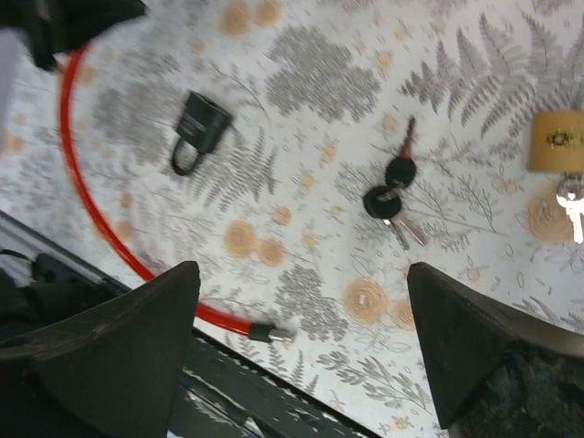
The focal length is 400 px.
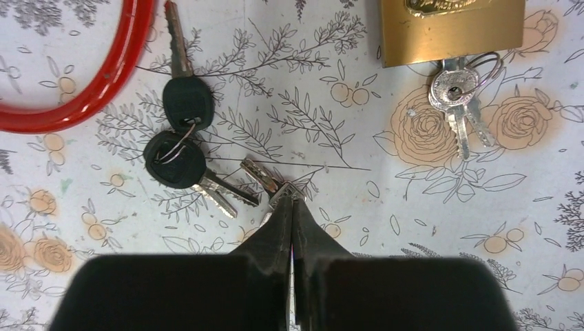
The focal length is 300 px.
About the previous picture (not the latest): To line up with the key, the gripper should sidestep right.
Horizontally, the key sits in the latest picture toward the left.
